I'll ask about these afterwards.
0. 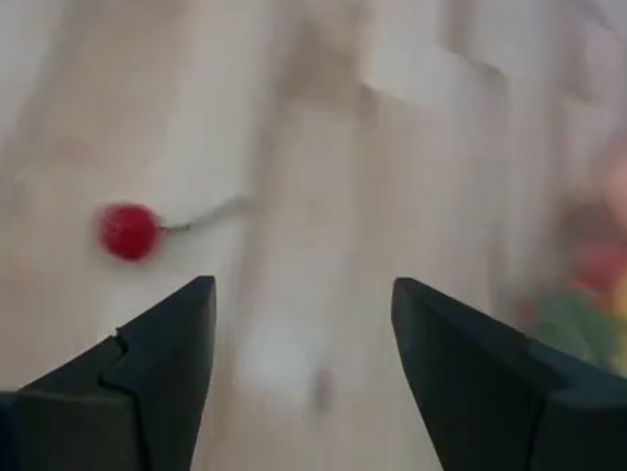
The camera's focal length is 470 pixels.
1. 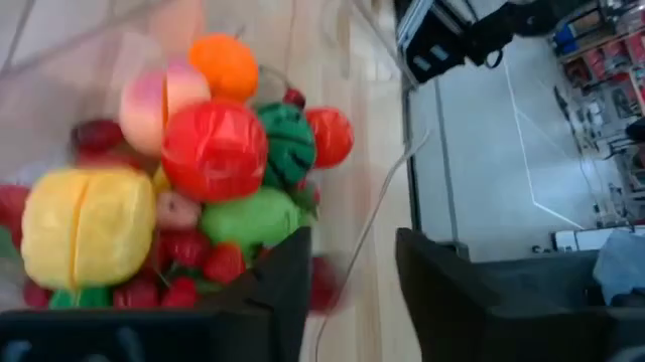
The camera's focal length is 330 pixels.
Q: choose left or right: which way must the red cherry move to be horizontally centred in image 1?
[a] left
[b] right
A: b
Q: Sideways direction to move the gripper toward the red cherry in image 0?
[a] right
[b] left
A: b
